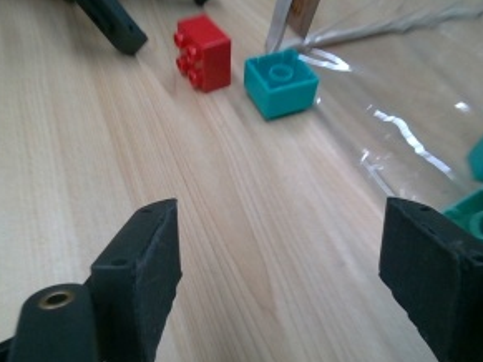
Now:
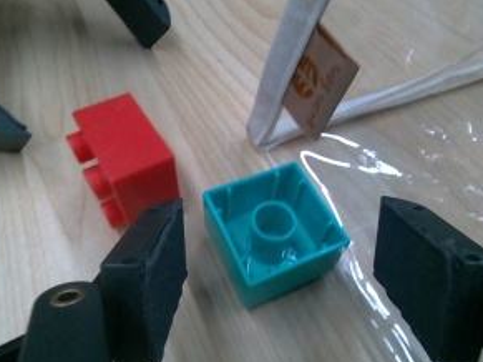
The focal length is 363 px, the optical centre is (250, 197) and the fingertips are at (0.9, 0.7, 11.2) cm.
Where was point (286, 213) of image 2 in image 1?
[288, 69]
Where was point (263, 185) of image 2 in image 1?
[275, 58]
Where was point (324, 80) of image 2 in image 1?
[306, 2]
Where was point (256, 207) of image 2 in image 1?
[272, 64]
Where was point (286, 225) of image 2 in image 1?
[288, 73]
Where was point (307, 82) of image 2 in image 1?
[299, 4]
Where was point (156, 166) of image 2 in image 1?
[222, 42]
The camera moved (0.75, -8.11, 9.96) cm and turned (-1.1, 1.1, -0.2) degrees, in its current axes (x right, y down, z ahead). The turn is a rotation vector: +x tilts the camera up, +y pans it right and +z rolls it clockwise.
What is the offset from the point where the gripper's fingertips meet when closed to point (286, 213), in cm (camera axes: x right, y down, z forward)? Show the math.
In image 1: (288, 69)
Lens distortion: small
With the camera's turn undone = (288, 69) rotated by (1.1, -1.1, 0.2) degrees = (282, 61)
Parallax in y = 61 - 213 = -152 px
Pixels from centre = 61 - 197 = -136 px
Depth = (focal length * move down - pixels from centre * move ahead) / parallax = (363 * (-8.11) - (-136) * 9.96) / (-152) = (-2943.93 - (-1354.56)) / (-152) = -1589.37 / (-152) = 10.5 cm
Right of the camera = (x - centre x) * depth / focal length = (286 - 250) * 10.5 / 363 = 1.0 cm
Down from the camera = (y - centre y) * depth / focal length = (213 - 197) * 10.5 / 363 = 0.5 cm
From the fingertips = (right, down, depth) - fingertips = (1.0, 0.5, 10.5) - (0.9, 0.7, 11.2) = (0.1, -0.2, -0.7) cm
Is that point where the fingertips would close? yes
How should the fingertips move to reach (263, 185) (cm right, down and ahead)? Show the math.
In image 1: (275, 58)
Lens distortion: small
With the camera's turn undone = (275, 58) rotated by (1.1, -1.1, 0.2) degrees = (269, 50)
Parallax in y = 50 - 185 = -135 px
Pixels from centre = 50 - 197 = -147 px
Depth = (focal length * move down - pixels from centre * move ahead) / parallax = (363 * (-8.11) - (-147) * 9.96) / (-135) = (-2943.93 - (-1464.12)) / (-135) = -1479.81 / (-135) = 11.0 cm
Right of the camera = (x - centre x) * depth / focal length = (263 - 250) * 11.0 / 363 = 0.4 cm
Down from the camera = (y - centre y) * depth / focal length = (185 - 197) * 11.0 / 363 = -0.4 cm
From the fingertips = (right, down, depth) - fingertips = (0.4, -0.4, 11.0) - (0.9, 0.7, 11.2) = (-0.5, -1.1, -0.2) cm
Is that point where the fingertips would close? maybe
